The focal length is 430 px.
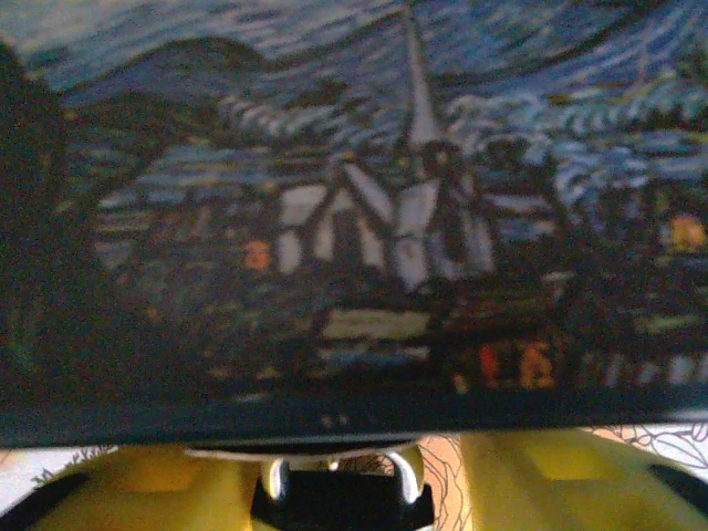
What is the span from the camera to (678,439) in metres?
0.10

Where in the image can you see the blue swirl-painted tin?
(365, 199)

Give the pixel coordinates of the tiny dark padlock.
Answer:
(337,498)
